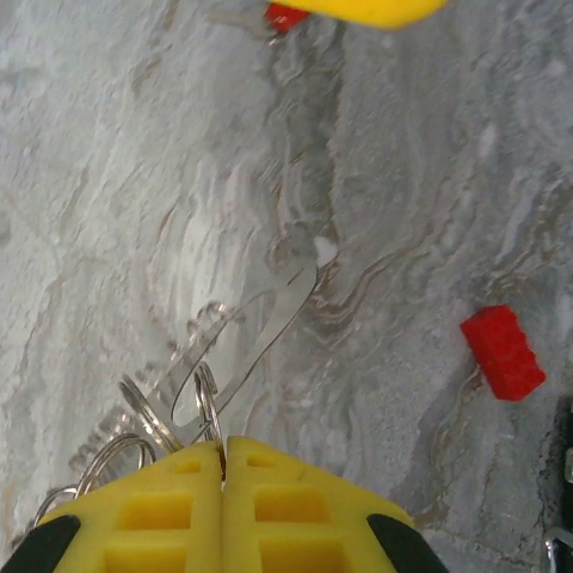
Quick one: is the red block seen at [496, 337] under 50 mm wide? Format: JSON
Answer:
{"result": true}
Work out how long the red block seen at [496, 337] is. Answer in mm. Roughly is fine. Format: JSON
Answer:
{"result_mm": 68}
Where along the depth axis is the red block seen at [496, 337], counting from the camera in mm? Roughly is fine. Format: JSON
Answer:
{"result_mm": 333}
